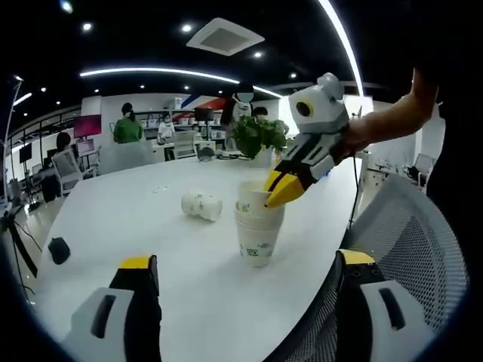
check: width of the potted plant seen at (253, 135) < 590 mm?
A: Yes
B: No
A
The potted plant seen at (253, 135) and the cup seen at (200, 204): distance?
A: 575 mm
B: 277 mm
A
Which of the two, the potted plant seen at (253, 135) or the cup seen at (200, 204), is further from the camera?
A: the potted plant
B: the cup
A
